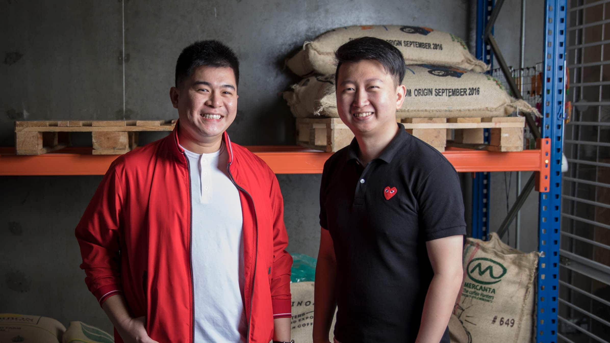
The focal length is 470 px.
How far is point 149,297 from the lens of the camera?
71.9 inches

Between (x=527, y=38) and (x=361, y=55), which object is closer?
(x=361, y=55)

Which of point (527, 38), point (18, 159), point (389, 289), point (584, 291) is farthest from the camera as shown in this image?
point (527, 38)

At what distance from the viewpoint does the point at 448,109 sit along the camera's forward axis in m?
3.19

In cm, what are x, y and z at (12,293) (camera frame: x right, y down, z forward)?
(-254, 106, 411)

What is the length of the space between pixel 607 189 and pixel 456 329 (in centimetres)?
192

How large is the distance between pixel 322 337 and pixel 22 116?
10.8ft

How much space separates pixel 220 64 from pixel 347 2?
2.58 m

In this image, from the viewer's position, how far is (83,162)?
2.99 metres

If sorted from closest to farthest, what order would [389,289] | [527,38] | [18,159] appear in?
[389,289] → [18,159] → [527,38]

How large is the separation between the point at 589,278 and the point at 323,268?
134 inches

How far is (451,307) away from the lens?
1688mm

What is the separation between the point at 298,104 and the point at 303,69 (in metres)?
0.35

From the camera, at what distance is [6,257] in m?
4.07

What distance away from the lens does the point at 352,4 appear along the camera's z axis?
4.22 m

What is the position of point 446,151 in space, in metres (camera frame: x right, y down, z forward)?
(0.97, -0.14, 3.25)

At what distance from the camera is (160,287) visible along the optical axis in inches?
71.9

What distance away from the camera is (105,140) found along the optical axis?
297 cm

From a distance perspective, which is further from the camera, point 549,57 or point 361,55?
point 549,57

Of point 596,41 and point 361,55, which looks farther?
point 596,41

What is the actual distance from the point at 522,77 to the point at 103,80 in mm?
3822

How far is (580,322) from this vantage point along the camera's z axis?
430 cm

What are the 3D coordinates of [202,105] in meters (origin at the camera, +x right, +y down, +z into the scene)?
(-0.42, -0.27, 1.93)
